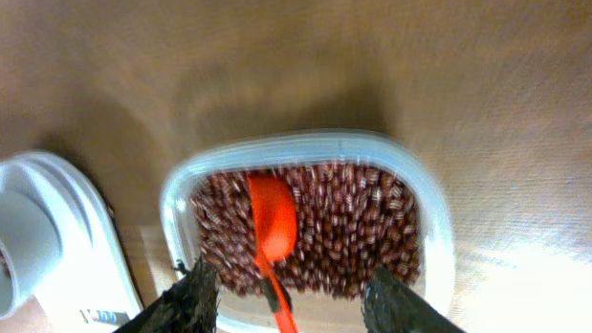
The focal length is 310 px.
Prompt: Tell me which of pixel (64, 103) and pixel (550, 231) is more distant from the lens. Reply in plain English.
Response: Looking at pixel (64, 103) and pixel (550, 231), the one further back is pixel (64, 103).

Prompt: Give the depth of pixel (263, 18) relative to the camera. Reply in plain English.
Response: Measured from the camera, pixel (263, 18) is 0.217 meters away.

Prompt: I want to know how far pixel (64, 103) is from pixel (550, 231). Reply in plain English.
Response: Going straight from pixel (64, 103) to pixel (550, 231) covers 0.416 meters.

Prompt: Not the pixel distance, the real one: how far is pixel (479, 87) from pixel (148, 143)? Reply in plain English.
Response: Taking depth into account, pixel (479, 87) and pixel (148, 143) are 0.262 meters apart.

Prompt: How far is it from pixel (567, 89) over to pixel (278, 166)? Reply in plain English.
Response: The vector from pixel (567, 89) to pixel (278, 166) has a length of 0.167 meters.

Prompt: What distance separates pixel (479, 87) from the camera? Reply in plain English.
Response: Measured from the camera, pixel (479, 87) is 0.183 meters away.

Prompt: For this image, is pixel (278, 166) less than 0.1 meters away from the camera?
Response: No

